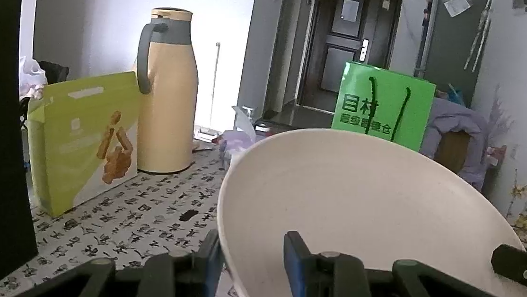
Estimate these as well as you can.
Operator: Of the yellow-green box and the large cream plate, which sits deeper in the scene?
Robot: the yellow-green box
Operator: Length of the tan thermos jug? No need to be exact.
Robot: 33 centimeters
